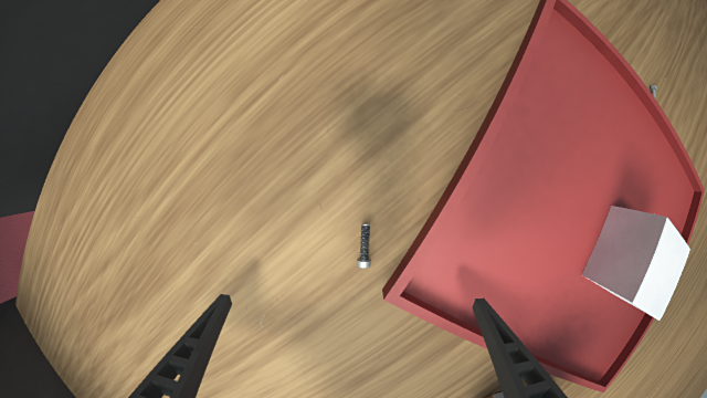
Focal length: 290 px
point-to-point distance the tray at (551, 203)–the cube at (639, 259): 69 millimeters
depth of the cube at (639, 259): 107 millimeters
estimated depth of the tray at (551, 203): 148 millimeters
